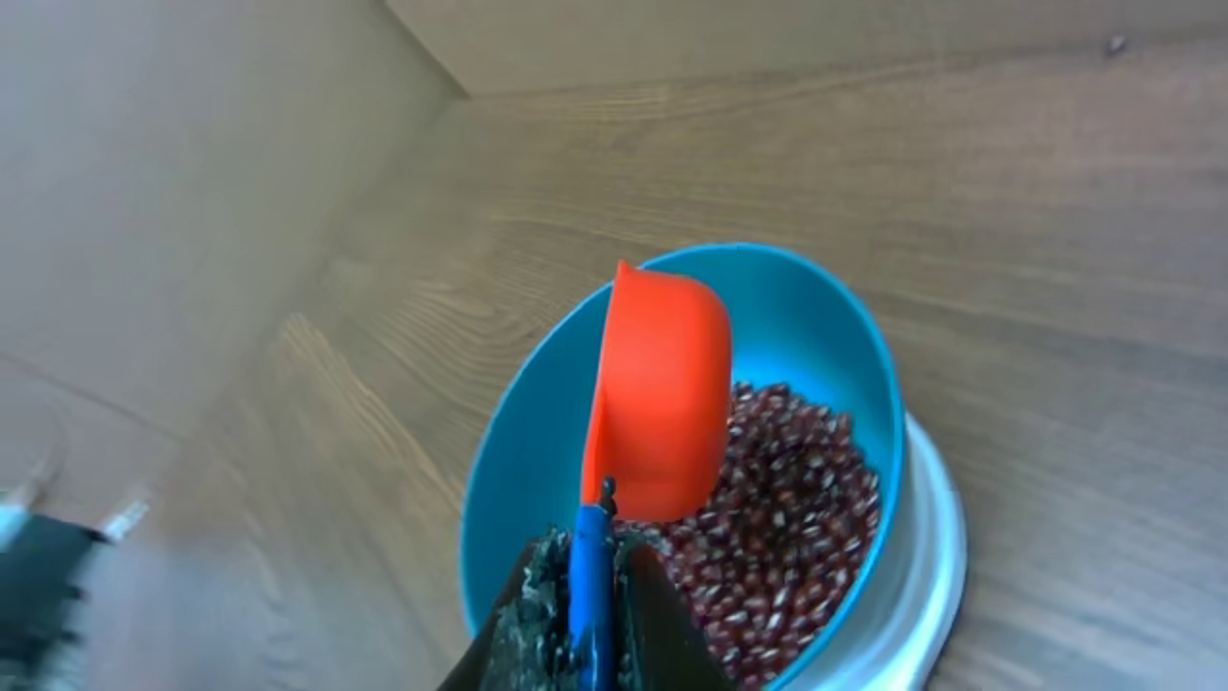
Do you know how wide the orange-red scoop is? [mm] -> 30 millimetres.
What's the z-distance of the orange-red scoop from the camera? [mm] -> 135 millimetres.
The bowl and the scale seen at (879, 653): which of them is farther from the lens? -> The bowl.
